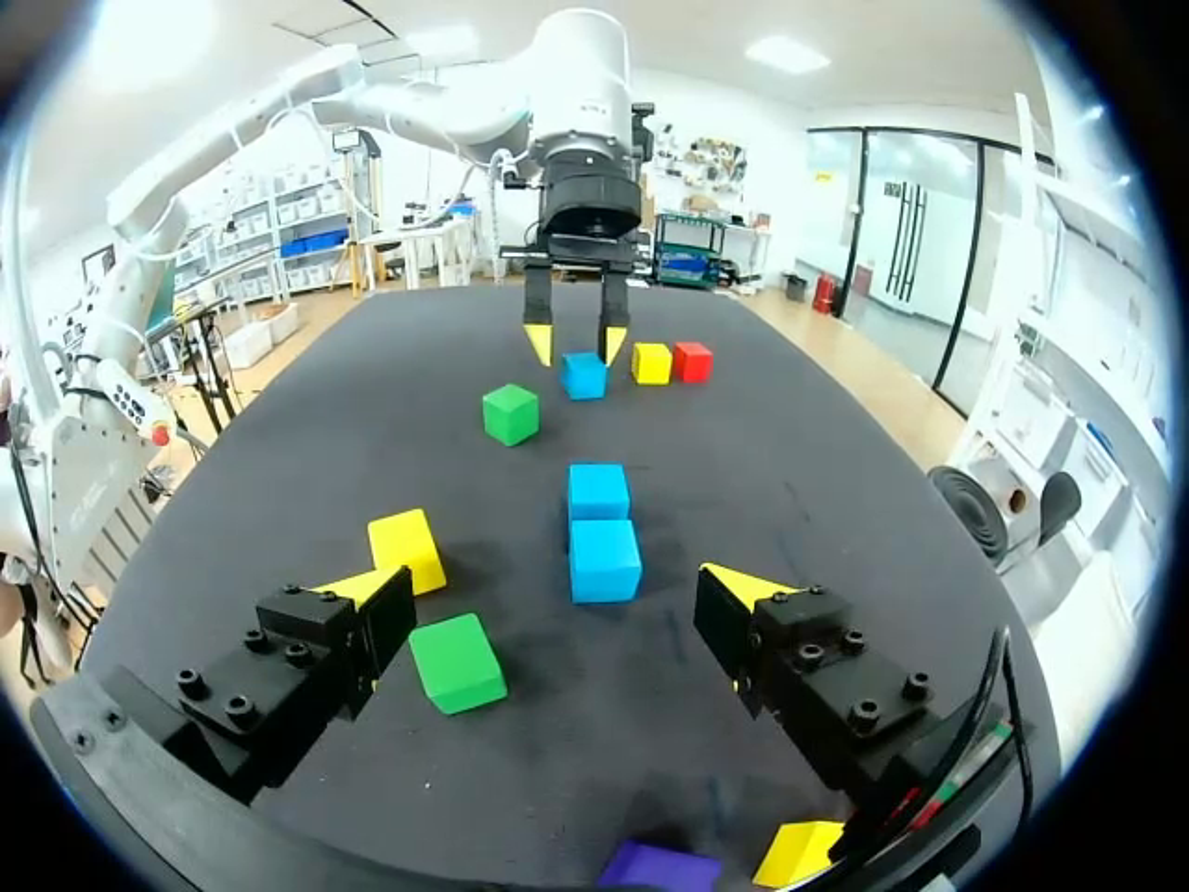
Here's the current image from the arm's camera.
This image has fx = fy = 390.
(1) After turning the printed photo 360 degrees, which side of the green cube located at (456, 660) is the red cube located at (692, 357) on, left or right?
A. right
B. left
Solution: A. right
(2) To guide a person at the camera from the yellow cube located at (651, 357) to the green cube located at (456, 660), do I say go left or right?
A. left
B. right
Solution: A. left
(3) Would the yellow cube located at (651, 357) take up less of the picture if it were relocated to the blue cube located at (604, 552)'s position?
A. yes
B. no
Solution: B. no
